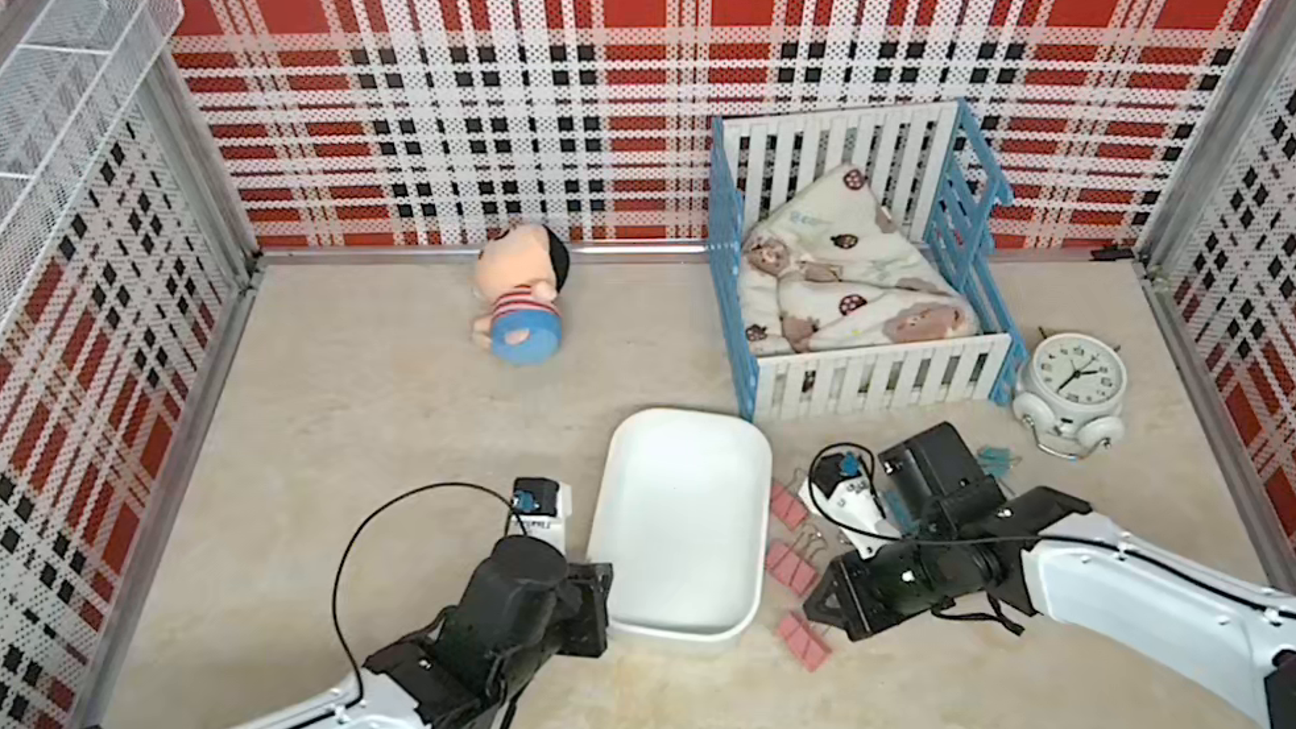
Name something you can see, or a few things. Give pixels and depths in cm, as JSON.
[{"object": "patterned baby blanket", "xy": [828, 269], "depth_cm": 119.2}]
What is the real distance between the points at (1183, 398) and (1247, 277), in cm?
15.7
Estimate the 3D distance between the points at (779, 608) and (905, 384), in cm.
28.7
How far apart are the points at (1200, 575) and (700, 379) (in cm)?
64.0
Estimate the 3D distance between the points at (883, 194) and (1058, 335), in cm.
26.7
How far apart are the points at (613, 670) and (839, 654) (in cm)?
20.9
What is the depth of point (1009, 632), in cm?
71.0
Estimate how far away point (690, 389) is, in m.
1.103
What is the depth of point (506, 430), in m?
1.083
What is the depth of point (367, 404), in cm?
110.3
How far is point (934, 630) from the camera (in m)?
0.920
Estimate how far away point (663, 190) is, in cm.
124.1
